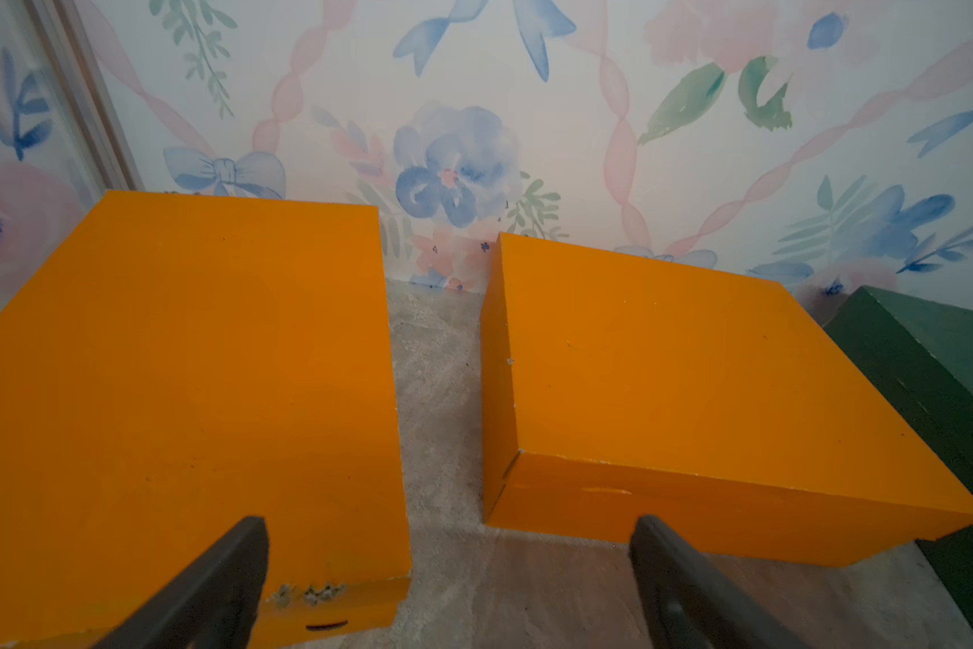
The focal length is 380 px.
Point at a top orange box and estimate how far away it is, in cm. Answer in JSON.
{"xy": [674, 398], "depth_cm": 29.0}
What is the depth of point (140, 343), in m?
0.249
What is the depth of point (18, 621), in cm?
15.0
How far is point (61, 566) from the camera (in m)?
0.164
